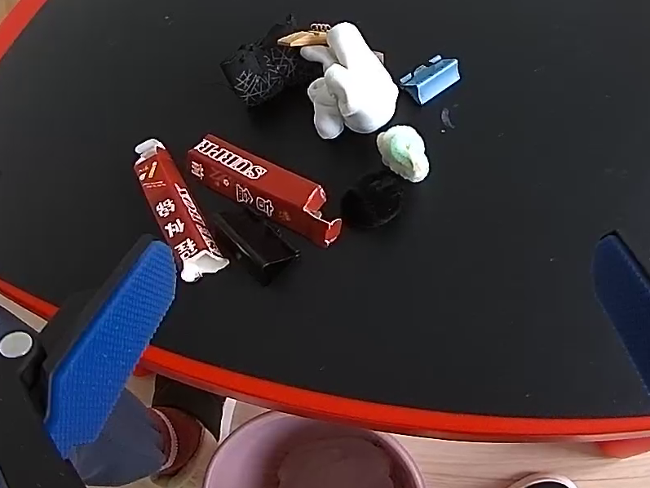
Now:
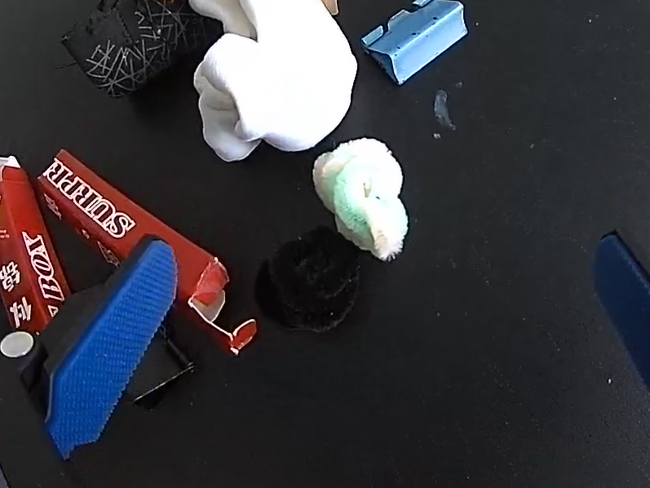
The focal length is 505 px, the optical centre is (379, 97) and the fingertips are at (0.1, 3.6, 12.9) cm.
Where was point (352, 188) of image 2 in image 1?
[400, 145]
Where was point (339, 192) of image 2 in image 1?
[393, 147]
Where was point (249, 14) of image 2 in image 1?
[341, 59]
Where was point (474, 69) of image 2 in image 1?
[464, 97]
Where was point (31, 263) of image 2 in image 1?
[182, 201]
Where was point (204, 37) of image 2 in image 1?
[306, 74]
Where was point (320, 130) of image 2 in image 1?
[380, 122]
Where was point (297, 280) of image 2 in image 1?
[371, 190]
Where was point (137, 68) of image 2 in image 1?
[264, 88]
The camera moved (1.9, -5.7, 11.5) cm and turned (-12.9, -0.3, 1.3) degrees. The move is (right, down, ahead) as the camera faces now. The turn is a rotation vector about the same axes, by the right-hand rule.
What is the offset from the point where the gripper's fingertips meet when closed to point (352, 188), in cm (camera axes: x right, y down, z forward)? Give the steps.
In image 1: (400, 145)
Lens distortion: small
With the camera's turn undone = (400, 145) rotated by (12.9, 0.3, -1.3) degrees = (403, 30)
Disparity in y = 30 - 188 = -158 px
Pixels from centre = 30 - 97 = -67 px
Depth = (focal length · move down - pixels from centre · move ahead) / disparity = (505 · (-5.7) - (-67) · 11.5) / (-158) = (-2878.5 - (-770.5)) / (-158) = -2108 / (-158) = 13.3 cm
Right of the camera = (x - centre x) · depth / focal length = (352 - 379) · 13.3 / 505 = -0.7 cm
Down from the camera = (y - centre y) · depth / focal length = (188 - 97) · 13.3 / 505 = 2.4 cm
From the fingertips = (right, down, depth) - fingertips = (-0.7, 2.4, 13.3) - (0.1, 3.6, 12.9) = (-0.8, -1.2, 0.4) cm
Between the fingers? maybe
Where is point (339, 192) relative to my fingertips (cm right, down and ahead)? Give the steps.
In image 1: (393, 147)
Lens distortion: small
With the camera's turn undone = (393, 147) rotated by (12.9, 0.3, -1.3) degrees = (396, 32)
Disparity in y = 32 - 192 = -160 px
Pixels from centre = 32 - 97 = -65 px
Depth = (focal length · move down - pixels from centre · move ahead) / disparity = (505 · (-5.7) - (-65) · 11.5) / (-160) = (-2878.5 - (-747.5)) / (-160) = -2131 / (-160) = 13.3 cm
Right of the camera = (x - centre x) · depth / focal length = (339 - 379) · 13.3 / 505 = -1.1 cm
Down from the camera = (y - centre y) · depth / focal length = (192 - 97) · 13.3 / 505 = 2.5 cm
From the fingertips = (right, down, depth) - fingertips = (-1.1, 2.5, 13.3) - (0.1, 3.6, 12.9) = (-1.2, -1.1, 0.4) cm
Between the fingers? maybe
